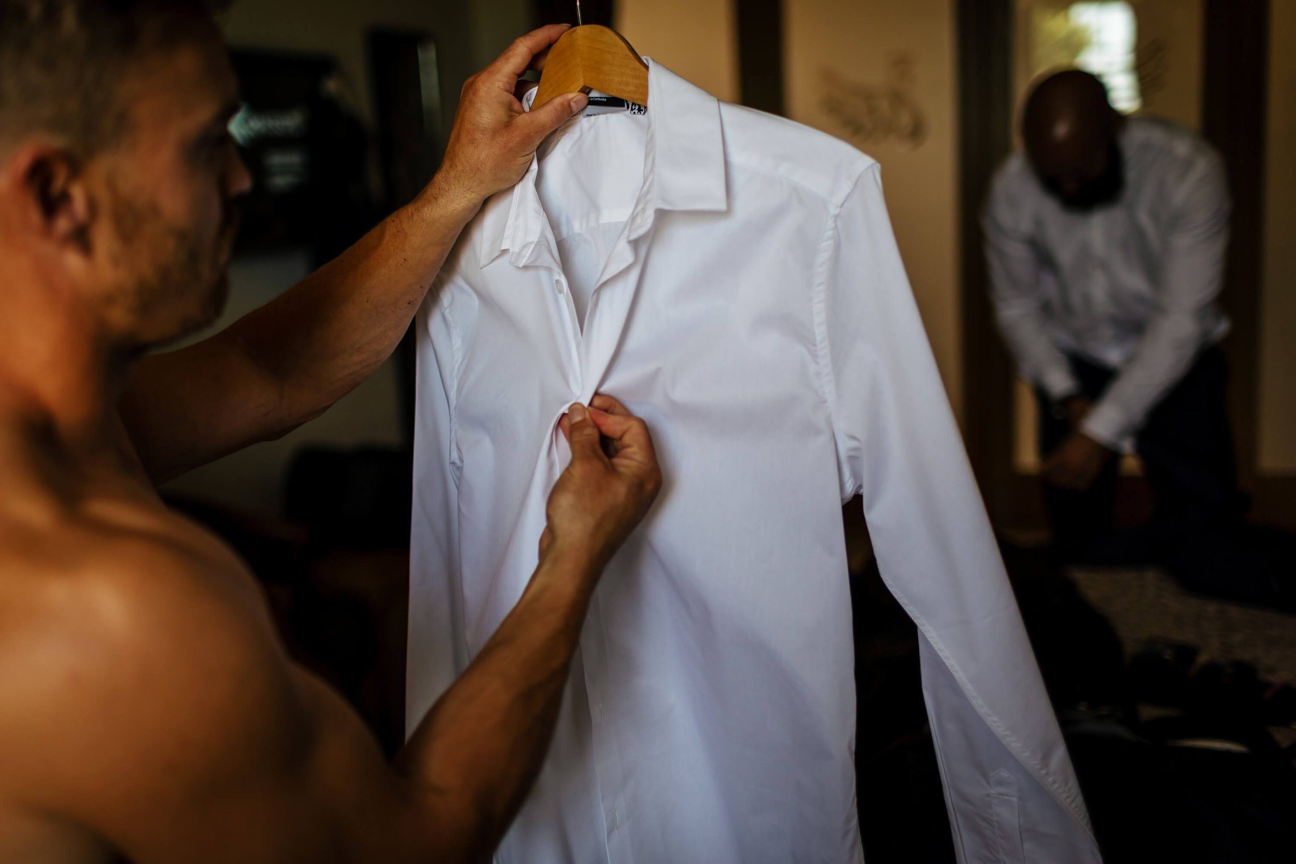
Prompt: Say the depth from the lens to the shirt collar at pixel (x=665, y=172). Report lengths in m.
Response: Its depth is about 0.961 m.

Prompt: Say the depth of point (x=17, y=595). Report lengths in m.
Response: Its depth is about 0.688 m.

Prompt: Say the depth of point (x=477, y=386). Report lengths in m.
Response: Its depth is about 1.084 m.

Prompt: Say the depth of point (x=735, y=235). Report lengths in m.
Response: Its depth is about 0.982 m.

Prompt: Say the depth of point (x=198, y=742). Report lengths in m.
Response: Its depth is about 0.688 m.

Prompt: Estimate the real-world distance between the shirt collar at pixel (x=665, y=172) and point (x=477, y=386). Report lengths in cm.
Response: ~24.9 cm

